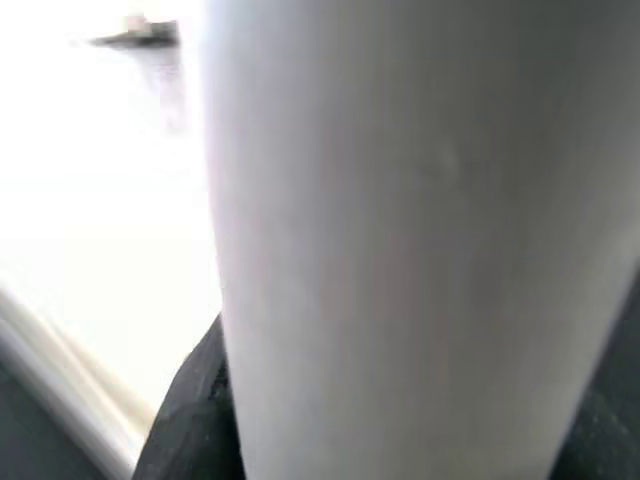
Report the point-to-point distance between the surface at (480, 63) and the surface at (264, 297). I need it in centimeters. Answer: 3.7cm.
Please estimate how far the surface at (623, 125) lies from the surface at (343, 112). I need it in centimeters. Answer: 3.2cm.
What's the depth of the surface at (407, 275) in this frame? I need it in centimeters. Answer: 4.7cm.
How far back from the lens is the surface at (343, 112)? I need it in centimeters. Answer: 4.1cm.
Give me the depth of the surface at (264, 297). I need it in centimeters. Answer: 5.5cm.
